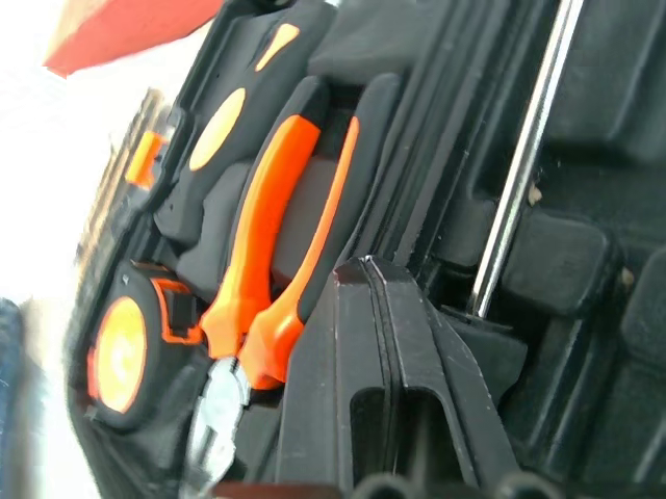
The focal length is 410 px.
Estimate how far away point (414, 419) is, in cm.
6.0
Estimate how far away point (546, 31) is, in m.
0.093
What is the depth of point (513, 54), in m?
0.097
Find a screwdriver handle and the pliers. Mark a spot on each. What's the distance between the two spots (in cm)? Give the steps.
Screwdriver handle: at (276, 330), depth ≈ 10.5 cm
Pliers: at (253, 333), depth ≈ 11.1 cm
Offset in the image plane ≈ 0.7 cm
Depth offset = 11.1 − 10.5 = 0.6 cm
Total distance = √(offset in the image plane² + depth offset²) = √(0.7² + 0.6²) = 0.9 cm
